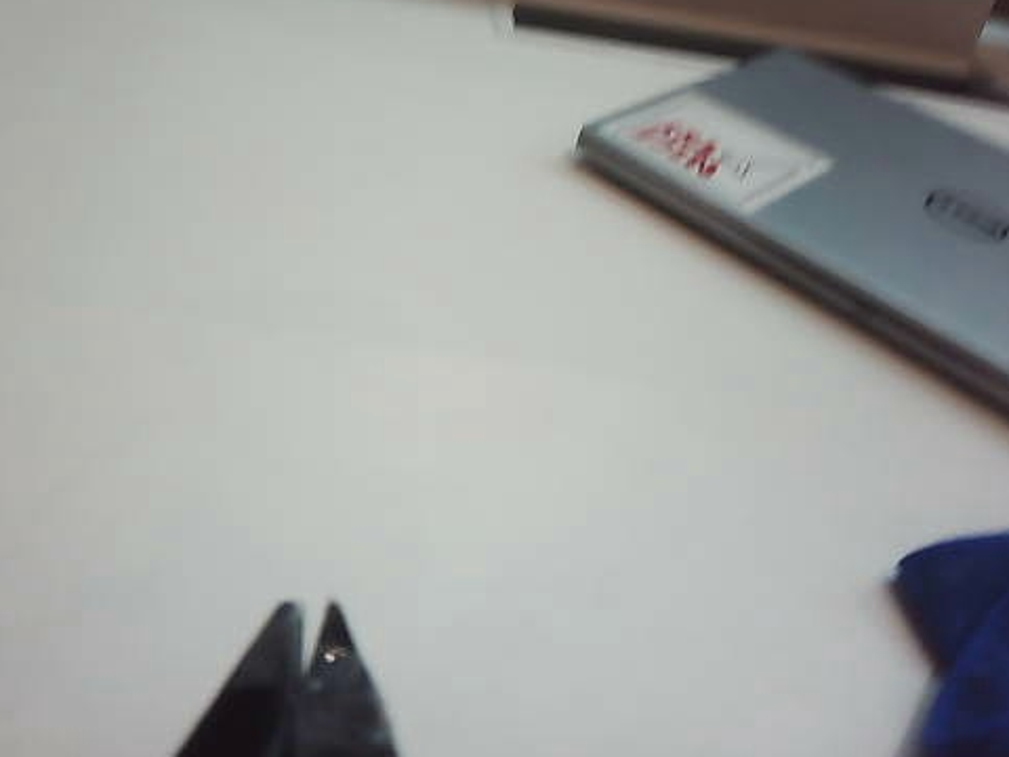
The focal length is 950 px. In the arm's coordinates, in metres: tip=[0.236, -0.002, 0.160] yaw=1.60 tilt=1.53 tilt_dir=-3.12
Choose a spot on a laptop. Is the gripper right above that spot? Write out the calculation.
Laptop: at (915, 226)
Where the gripper would land: below the image
Offset right in the image ~ 0.271 m
Offset up in the image ~ 0.343 m
Image right, in the arm's axes = (cos(yaw), sin(yaw)) = (cos(1.60), sin(1.60)) = (-0.029, 1.000)
Image up, in the arm's axes = (-sin(yaw), cos(yaw)) = (-1.000, -0.029)
Move = offset right * image right + offset up * image up = 0.271 * (-0.029, 1.000) + 0.343 * (-1.000, -0.029) = (-0.351, 0.261) m
Goal = tip + move = (0.236, -0.002) + (-0.351, 0.261) = (-0.115, 0.259) m
Length of the move = sqrt((-0.351)**2 + 0.261**2) = 0.437 m
Lined up (within 0.02 m)? 0.437 >= 0.02, so no
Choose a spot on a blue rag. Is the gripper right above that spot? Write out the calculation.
Blue rag: at (976, 594)
Where the gripper would land: below the image
Offset right in the image ~ 0.201 m
Offset up in the image ~ 0.134 m
Image right, in the arm's axes = (cos(yaw), sin(yaw)) = (cos(1.60), sin(1.60)) = (-0.029, 1.000)
Image up, in the arm's axes = (-sin(yaw), cos(yaw)) = (-1.000, -0.029)
Move = offset right * image right + offset up * image up = 0.201 * (-0.029, 1.000) + 0.134 * (-1.000, -0.029) = (-0.140, 0.197) m
Goal = tip + move = (0.236, -0.002) + (-0.140, 0.197) = (0.096, 0.195) m
Length of the move = sqrt((-0.140)**2 + 0.197**2) = 0.242 m
Lined up (within 0.02 m)? 0.242 >= 0.02, so no
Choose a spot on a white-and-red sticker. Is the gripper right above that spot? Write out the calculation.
White-and-red sticker: at (709, 146)
Where the gripper would land: below the image
Offset right in the image ~ 0.182 m
Offset up in the image ~ 0.393 m
Image right, in the arm's axes = (cos(yaw), sin(yaw)) = (cos(1.60), sin(1.60)) = (-0.029, 1.000)
Image up, in the arm's axes = (-sin(yaw), cos(yaw)) = (-1.000, -0.029)
Move = offset right * image right + offset up * image up = 0.182 * (-0.029, 1.000) + 0.393 * (-1.000, -0.029) = (-0.398, 0.171) m
Goal = tip + move = (0.236, -0.002) + (-0.398, 0.171) = (-0.162, 0.169) m
Length of the move = sqrt((-0.398)**2 + 0.171**2) = 0.433 m
Lined up (within 0.02 m)? 0.433 >= 0.02, so no
